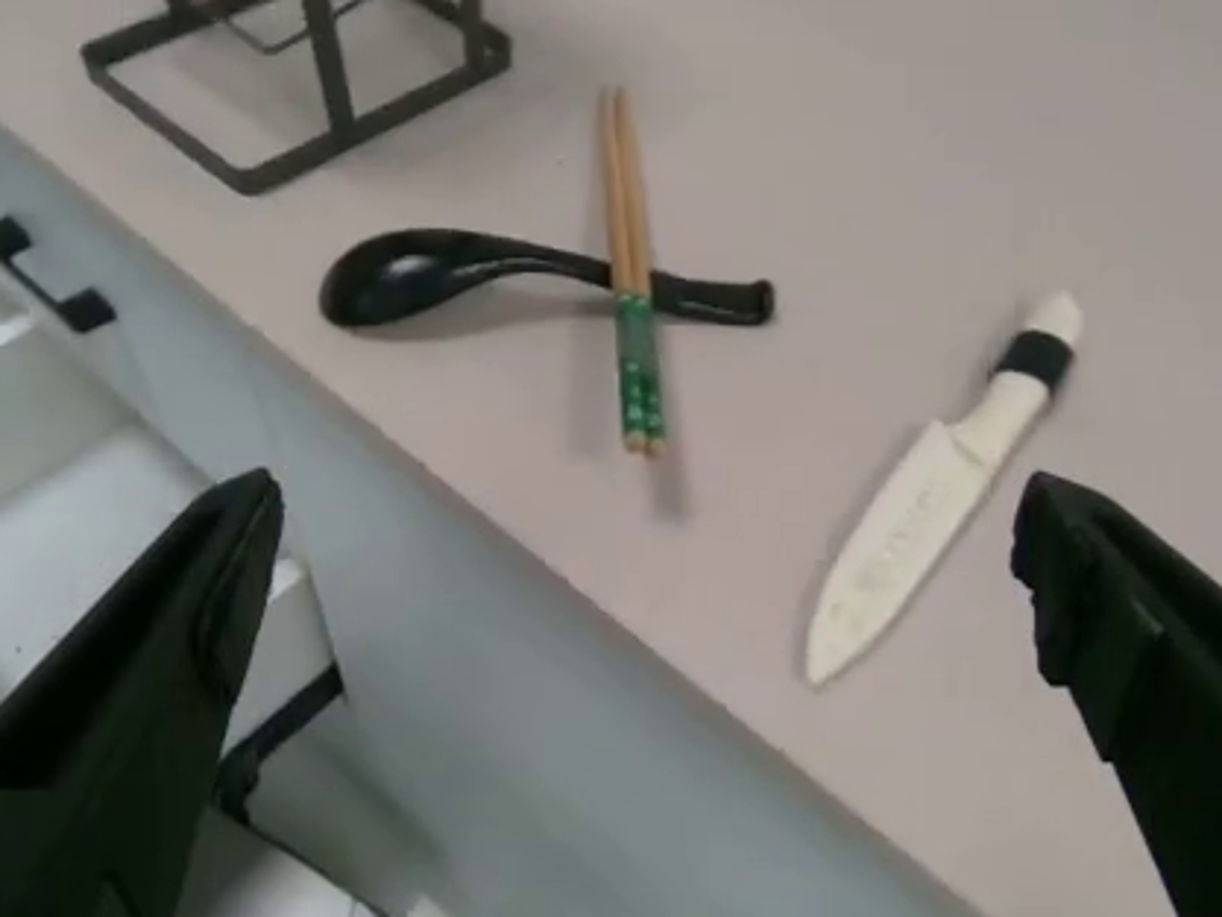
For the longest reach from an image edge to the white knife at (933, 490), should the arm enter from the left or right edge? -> Left
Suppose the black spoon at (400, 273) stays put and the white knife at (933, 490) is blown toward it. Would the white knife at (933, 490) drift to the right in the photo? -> No
